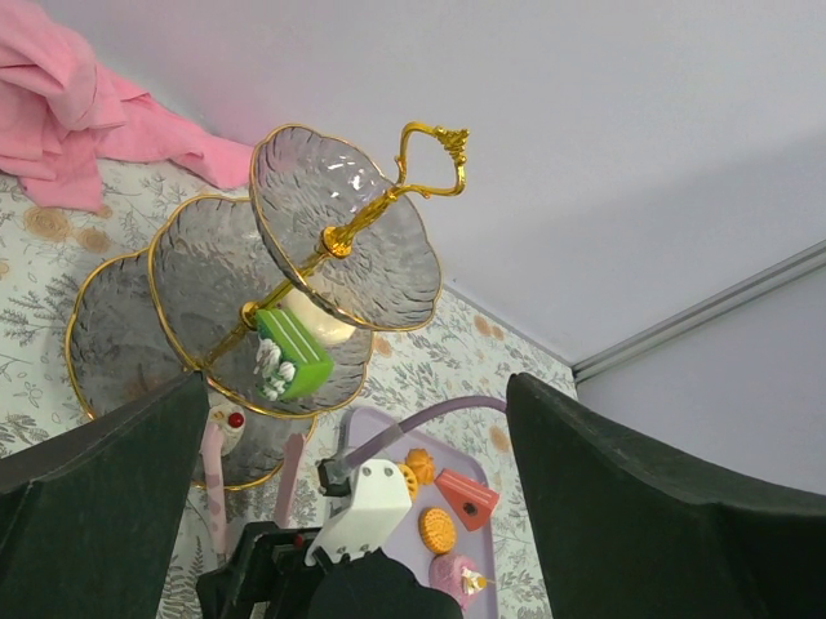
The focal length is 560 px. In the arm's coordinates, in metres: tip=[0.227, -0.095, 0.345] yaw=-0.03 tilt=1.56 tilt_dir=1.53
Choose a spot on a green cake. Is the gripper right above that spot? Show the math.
Green cake: at (293, 360)
Going straight down, the gripper lands at: (41, 602)
Gap right in the image ≈ 0.082 m
Gap up in the image ≈ 0.143 m
Image right, in the arm's axes = (cos(yaw), sin(yaw)) = (cos(-0.03), sin(-0.03)) = (1.000, -0.030)
Image up, in the arm's axes = (-sin(yaw), cos(yaw)) = (0.030, 1.000)
Move = gap right · image right + gap up · image up = 0.082 · (1.000, -0.030) + 0.143 · (0.030, 1.000) = (0.086, 0.141) m
Goal = tip + move = (0.227, -0.095) + (0.086, 0.141) = (0.313, 0.046) m
Length of the move = √(0.086² + 0.141²) = 0.165 m
Lined up (within 0.02 m)? 0.165 ≥ 0.02, so no
